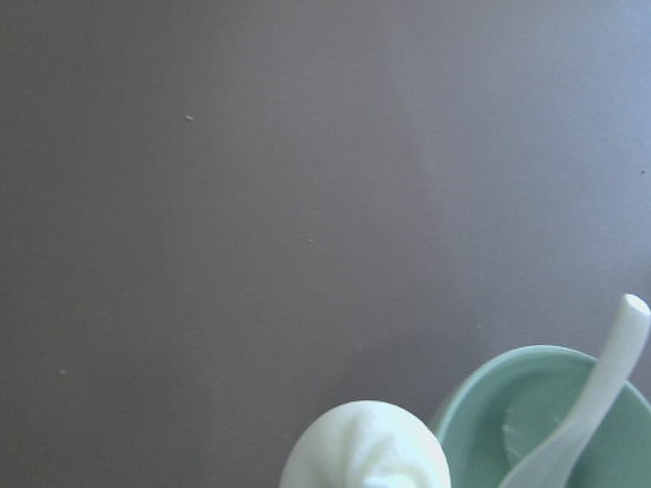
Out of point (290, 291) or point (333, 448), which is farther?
point (290, 291)

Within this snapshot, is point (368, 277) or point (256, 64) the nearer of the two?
point (368, 277)

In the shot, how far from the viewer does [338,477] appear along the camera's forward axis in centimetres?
14.4

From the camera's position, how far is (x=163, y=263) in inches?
10.64

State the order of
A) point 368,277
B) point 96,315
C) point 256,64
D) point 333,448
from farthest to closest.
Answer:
point 256,64
point 368,277
point 96,315
point 333,448

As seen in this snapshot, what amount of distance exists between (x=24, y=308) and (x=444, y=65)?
0.295 meters

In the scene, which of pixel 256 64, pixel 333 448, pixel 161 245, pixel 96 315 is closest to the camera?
pixel 333 448

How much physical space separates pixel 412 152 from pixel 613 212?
0.153 metres

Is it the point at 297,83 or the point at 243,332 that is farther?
the point at 297,83

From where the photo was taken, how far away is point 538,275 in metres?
0.339

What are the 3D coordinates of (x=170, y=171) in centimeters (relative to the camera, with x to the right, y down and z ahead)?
(-8.0, -3.8, 29.0)

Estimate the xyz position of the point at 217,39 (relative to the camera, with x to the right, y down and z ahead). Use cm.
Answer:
(-6.4, -12.2, 33.2)

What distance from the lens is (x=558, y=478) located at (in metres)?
0.276

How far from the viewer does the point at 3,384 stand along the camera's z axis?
23.1 cm

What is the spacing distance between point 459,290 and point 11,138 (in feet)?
0.799

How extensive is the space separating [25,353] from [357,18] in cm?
28.2

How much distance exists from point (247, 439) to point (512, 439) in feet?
0.451

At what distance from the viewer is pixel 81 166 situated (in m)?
0.276

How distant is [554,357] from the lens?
0.274 meters

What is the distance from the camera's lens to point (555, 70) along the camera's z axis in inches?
16.51

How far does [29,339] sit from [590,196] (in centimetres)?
34.5

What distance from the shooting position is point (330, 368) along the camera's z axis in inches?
10.86

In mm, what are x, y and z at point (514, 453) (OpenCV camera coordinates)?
(97, 108, 288)
